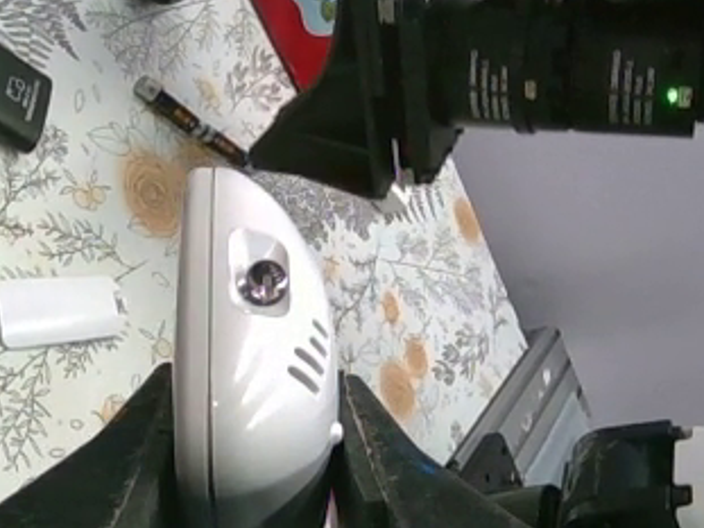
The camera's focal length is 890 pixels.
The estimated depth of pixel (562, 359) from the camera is 82.8 cm.
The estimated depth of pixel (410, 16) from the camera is 35.8 cm.
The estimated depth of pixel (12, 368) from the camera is 32.9 cm.
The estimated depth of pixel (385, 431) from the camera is 11.2 cm.
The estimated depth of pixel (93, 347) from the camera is 36.6 cm.
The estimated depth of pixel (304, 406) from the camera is 10.3 cm.
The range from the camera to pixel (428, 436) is 58.6 cm.
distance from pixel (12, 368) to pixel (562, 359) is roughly 59.4 cm
